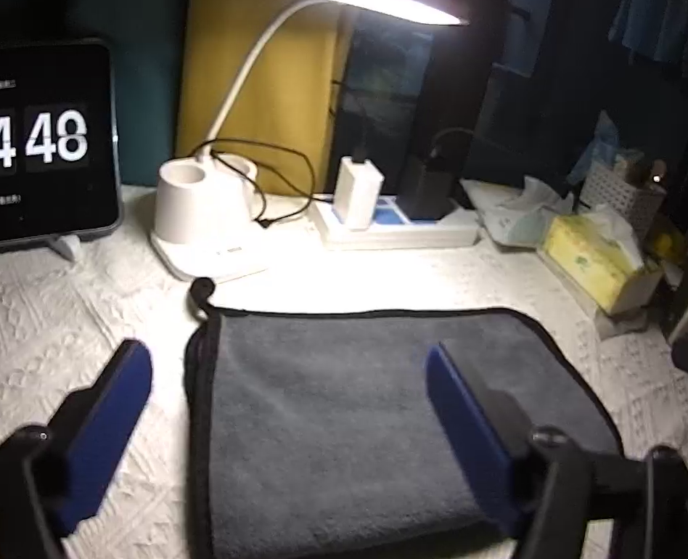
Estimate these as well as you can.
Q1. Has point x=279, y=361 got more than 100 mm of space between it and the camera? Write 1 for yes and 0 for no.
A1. 1

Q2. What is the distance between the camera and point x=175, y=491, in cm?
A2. I'd say 21.0 cm.

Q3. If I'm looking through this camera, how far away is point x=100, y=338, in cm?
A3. I'd say 27.5 cm.

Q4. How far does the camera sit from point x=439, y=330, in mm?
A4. It's roughly 363 mm from the lens.

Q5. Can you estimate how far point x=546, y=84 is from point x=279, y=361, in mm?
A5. Looks like 2310 mm.

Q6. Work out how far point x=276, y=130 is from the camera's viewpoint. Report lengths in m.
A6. I'd estimate 0.406 m.

